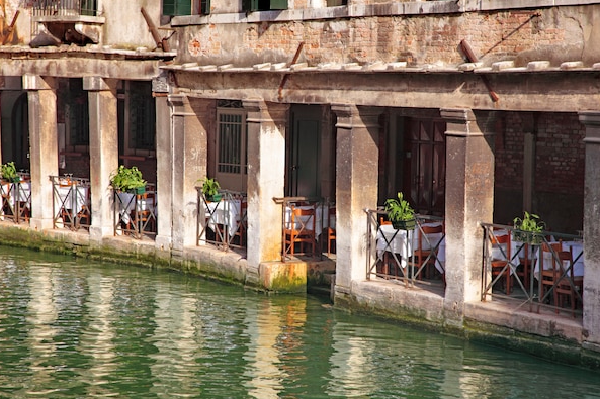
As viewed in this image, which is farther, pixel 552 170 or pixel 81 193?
pixel 81 193

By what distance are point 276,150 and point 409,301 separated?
12.2ft

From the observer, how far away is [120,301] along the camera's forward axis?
18534 millimetres

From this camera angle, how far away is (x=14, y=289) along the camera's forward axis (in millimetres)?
19305

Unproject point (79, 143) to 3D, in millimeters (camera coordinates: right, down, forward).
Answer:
(-4964, -1252, 28706)

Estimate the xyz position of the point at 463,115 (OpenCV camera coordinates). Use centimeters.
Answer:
(201, -103, 1565)

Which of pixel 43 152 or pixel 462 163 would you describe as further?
pixel 43 152

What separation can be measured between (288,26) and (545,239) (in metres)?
5.42

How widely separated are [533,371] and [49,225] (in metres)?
11.6

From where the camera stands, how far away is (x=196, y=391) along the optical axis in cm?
1369

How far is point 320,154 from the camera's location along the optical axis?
22.8 m

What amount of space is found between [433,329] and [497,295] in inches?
39.5

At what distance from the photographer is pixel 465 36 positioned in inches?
624

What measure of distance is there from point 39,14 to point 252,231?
6.62 m

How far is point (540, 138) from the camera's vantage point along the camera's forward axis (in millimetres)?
19243

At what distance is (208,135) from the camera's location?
25.3 meters

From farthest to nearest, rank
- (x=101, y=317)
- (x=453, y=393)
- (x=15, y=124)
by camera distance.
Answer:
(x=15, y=124)
(x=101, y=317)
(x=453, y=393)

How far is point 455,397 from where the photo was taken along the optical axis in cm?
1351

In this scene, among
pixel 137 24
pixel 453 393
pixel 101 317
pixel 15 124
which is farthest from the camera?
pixel 15 124

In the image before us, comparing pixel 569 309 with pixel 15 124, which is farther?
pixel 15 124

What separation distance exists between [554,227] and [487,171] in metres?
3.61

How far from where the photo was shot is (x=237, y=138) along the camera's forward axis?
24.9 m

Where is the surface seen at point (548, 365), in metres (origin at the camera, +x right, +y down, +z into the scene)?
(2.85, 1.90, 14.59)
